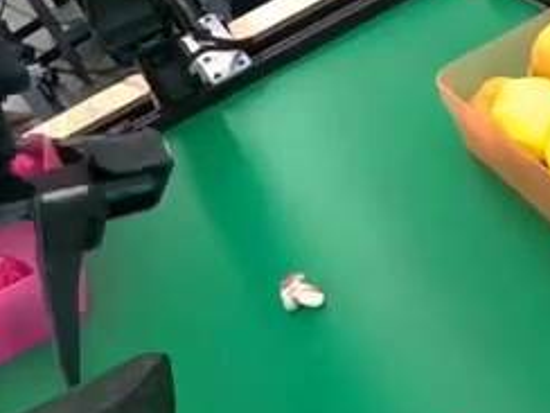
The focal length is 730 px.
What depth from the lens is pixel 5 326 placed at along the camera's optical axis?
627mm

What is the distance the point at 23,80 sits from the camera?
0.28 meters

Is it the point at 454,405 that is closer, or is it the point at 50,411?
the point at 50,411

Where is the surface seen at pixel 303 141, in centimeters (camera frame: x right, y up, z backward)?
(2.9, 6.2, -72.1)

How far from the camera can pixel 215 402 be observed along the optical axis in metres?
0.51

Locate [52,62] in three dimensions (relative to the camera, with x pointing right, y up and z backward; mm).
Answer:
(-883, 575, -3135)

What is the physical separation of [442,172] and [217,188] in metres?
0.23

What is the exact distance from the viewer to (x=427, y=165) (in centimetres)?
61.3

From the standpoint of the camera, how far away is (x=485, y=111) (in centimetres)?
53.1

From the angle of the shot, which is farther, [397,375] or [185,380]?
[185,380]

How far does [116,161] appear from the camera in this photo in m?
0.33

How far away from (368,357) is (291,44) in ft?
1.56

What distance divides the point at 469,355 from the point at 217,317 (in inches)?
8.31

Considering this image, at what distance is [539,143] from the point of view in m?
0.47

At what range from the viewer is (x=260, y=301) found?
1.876ft

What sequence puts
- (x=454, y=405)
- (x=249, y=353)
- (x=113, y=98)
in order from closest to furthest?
(x=454, y=405)
(x=249, y=353)
(x=113, y=98)

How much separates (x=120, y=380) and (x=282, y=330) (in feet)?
1.46

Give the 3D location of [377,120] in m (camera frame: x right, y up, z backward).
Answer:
(0.098, 0.080, -0.696)

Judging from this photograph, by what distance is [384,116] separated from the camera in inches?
27.45

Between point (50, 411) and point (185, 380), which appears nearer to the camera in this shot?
point (50, 411)

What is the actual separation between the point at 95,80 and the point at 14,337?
254.0 centimetres

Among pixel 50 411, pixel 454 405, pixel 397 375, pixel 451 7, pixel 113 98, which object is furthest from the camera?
pixel 113 98

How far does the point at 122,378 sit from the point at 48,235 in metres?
0.23
